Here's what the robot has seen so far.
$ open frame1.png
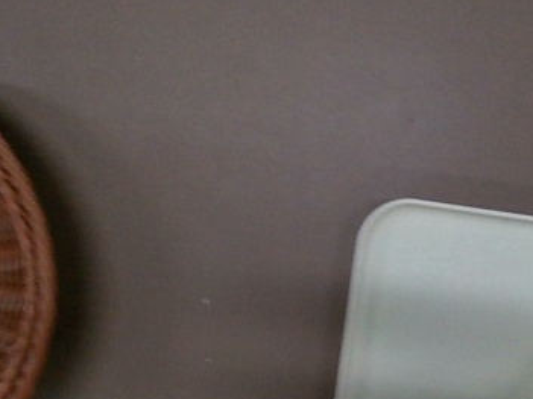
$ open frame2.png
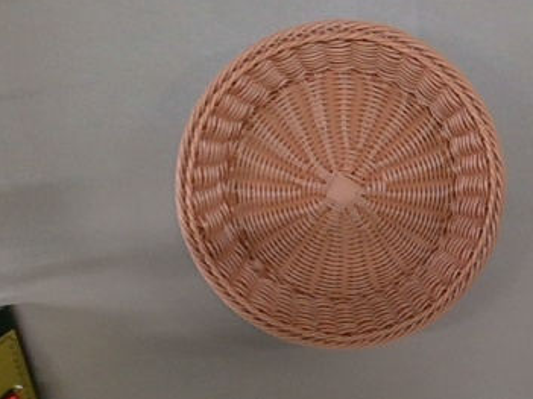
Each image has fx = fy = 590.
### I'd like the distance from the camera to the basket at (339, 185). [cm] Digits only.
56.5

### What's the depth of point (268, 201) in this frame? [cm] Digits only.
57.6

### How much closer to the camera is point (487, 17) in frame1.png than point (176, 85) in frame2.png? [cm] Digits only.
20.2

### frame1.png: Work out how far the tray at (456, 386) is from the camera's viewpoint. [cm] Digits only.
38.0

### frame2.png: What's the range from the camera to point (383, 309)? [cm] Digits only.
56.2

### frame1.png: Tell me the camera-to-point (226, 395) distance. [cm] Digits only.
41.9

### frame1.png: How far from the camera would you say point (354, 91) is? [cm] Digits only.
39.9

